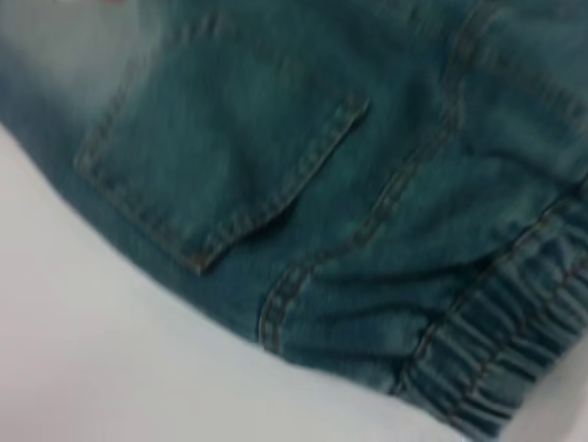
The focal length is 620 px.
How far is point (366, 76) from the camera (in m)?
0.304
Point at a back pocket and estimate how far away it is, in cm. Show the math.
Position in the image: (219, 127)
Opposite edges: (138, 225), (277, 53)
Size in the image = sqrt((277 - 138)^2 + (225 - 53)^2) = 221 px
Actual size: about 11.2 cm
Depth = focal length * actual size / size in the image = 620 * 11.2 / 221 = 31.4 cm
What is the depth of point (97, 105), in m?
0.348
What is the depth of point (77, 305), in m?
0.308
